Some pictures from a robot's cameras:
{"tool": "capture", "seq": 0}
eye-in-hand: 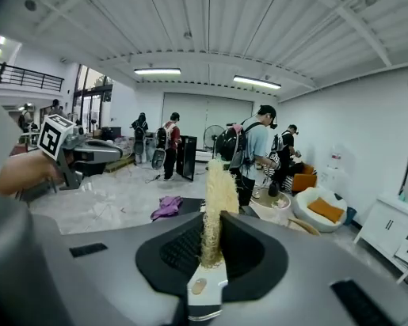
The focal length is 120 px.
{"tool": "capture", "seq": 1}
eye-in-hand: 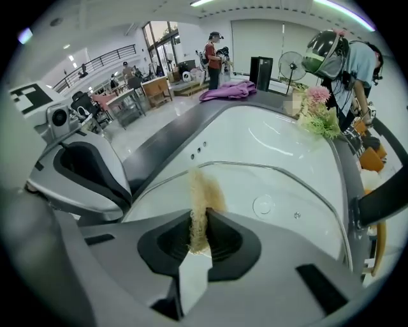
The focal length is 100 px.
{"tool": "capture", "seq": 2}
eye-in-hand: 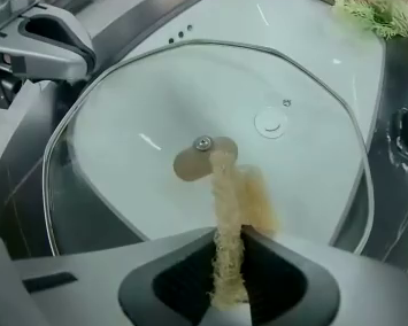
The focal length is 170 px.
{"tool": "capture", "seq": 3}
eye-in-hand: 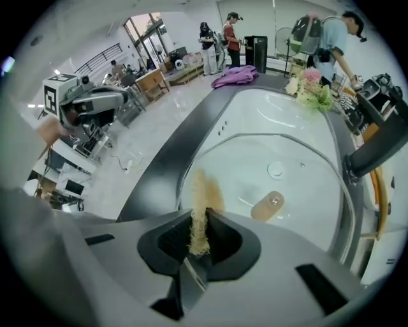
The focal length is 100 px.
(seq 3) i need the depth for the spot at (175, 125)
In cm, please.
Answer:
156 cm
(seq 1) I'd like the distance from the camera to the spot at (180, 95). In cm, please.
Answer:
275 cm
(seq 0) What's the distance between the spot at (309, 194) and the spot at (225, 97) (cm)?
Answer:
399 cm
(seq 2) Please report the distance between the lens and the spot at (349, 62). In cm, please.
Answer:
15 cm
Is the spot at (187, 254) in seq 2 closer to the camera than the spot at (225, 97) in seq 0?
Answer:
yes
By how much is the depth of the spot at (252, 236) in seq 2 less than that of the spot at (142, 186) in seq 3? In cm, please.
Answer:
8 cm
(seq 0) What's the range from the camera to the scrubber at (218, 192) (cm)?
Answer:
11 cm
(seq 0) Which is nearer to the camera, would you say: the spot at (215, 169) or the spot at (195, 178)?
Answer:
the spot at (215, 169)
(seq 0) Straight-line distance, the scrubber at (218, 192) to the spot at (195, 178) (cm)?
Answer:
306 cm
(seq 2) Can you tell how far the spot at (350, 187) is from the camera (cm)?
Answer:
12 cm
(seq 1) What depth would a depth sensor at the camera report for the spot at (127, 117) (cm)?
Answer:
201 cm
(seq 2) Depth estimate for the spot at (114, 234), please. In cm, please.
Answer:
15 cm
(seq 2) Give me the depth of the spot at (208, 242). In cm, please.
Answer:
9 cm
